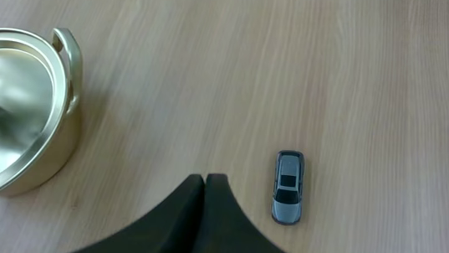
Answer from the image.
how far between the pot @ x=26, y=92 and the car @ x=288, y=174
25.1 centimeters
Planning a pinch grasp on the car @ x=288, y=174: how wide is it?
2.5 centimeters
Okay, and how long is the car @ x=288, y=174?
6.5 centimeters
